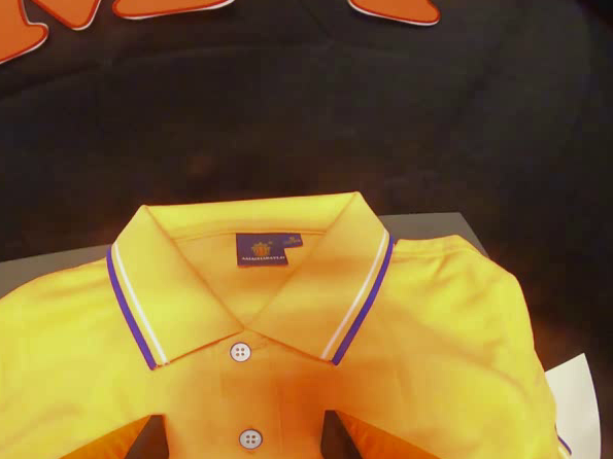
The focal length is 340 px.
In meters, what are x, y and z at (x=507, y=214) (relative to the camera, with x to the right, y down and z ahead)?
(0.540, -0.074, 0.794)

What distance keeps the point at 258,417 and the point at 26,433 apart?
111 millimetres

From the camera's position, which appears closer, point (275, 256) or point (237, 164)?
point (275, 256)

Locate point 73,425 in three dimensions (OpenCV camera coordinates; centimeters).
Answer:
(-9.6, 9.1, 9.3)

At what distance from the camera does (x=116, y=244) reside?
0.580 feet

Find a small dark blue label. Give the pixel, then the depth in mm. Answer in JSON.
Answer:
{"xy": [268, 250], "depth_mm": 185}

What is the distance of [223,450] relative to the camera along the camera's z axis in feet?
0.322

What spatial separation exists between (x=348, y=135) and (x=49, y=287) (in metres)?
0.515

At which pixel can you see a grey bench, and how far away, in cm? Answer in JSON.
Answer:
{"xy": [431, 225], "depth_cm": 21.4}

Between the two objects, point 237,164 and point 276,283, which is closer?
point 276,283

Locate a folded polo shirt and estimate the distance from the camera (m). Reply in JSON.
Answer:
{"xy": [245, 392], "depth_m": 0.119}

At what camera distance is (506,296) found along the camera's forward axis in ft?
0.553

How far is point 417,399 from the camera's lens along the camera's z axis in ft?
0.399

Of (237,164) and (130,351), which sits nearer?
(130,351)

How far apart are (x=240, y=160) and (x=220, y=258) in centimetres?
40.8

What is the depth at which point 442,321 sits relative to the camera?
15.5 centimetres

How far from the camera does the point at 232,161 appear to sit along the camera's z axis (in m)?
0.547

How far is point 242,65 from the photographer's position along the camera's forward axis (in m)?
0.431

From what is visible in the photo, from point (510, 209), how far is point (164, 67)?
0.842m

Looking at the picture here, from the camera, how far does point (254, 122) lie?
0.508m
